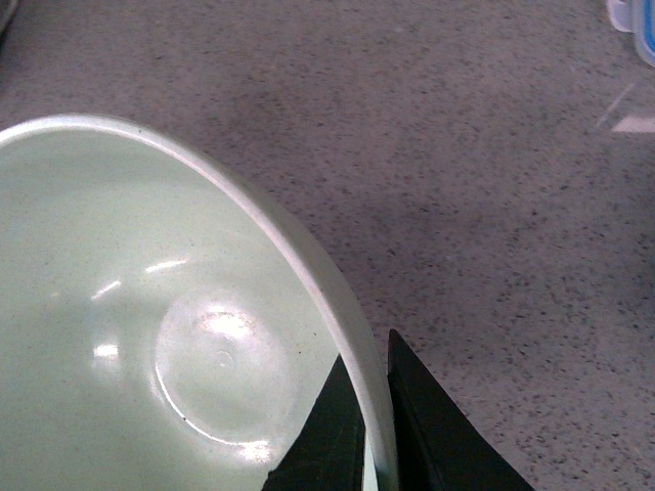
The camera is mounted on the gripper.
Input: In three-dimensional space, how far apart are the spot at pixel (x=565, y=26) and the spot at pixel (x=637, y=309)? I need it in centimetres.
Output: 16.7
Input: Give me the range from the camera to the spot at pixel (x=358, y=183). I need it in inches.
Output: 9.7
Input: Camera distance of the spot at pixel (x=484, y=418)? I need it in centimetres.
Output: 20.7
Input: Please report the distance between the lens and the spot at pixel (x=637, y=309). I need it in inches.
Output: 8.0
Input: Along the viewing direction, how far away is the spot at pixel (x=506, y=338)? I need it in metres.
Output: 0.213
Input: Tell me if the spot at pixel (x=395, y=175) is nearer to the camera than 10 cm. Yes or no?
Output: No.
